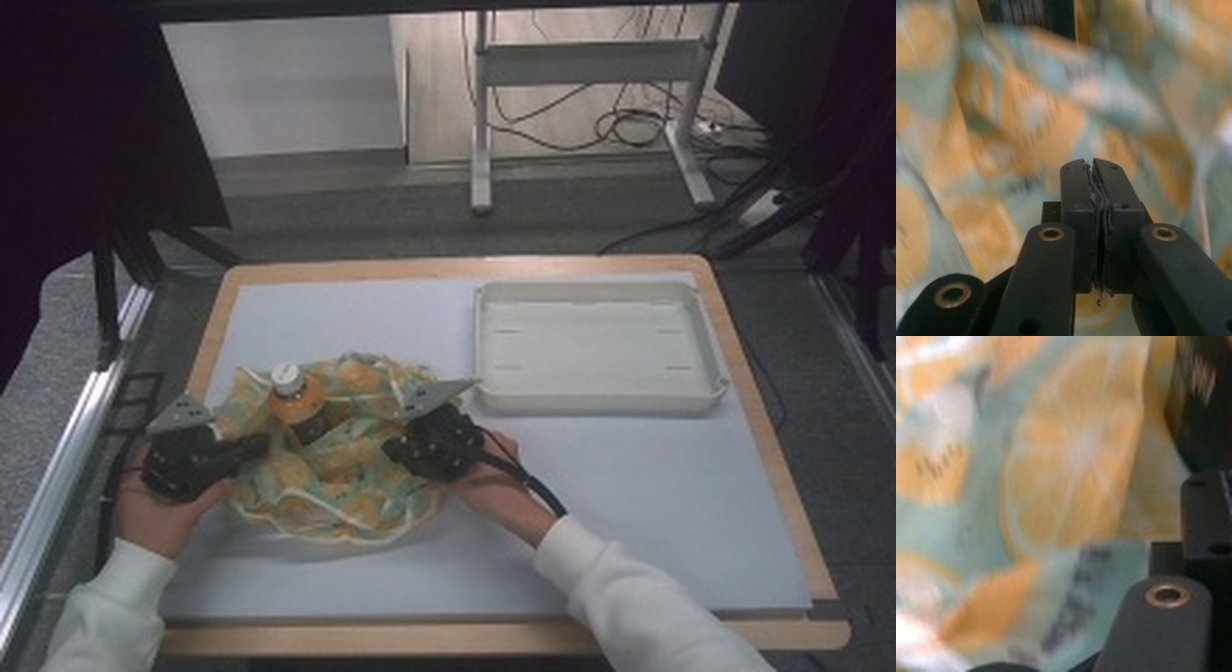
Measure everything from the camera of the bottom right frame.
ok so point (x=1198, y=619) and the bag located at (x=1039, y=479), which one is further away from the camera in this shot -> The bag located at (x=1039, y=479).
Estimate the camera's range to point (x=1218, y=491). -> 0.104 m.
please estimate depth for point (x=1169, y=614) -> 0.071 m.
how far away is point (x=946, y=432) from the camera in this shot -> 0.170 m.
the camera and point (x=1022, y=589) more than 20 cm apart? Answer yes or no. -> No.
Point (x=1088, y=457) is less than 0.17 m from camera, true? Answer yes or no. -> Yes.
